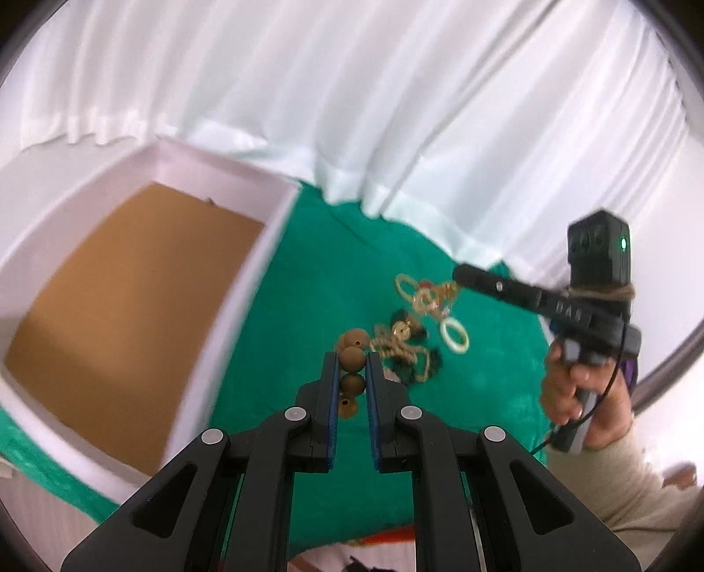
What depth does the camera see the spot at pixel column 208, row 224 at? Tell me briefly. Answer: Looking through the camera, the spot at pixel column 208, row 224 is about 41.5 cm away.
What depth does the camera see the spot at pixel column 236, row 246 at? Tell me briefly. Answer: Looking through the camera, the spot at pixel column 236, row 246 is about 41.6 cm away.
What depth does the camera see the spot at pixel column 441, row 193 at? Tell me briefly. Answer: Looking through the camera, the spot at pixel column 441, row 193 is about 70.4 cm away.
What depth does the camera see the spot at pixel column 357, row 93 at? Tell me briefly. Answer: Looking through the camera, the spot at pixel column 357, row 93 is about 48.6 cm away.
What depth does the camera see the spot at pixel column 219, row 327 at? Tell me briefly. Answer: Looking through the camera, the spot at pixel column 219, row 327 is about 21.9 cm away.
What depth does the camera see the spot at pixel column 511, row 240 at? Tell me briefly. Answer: Looking through the camera, the spot at pixel column 511, row 240 is about 79.1 cm away.
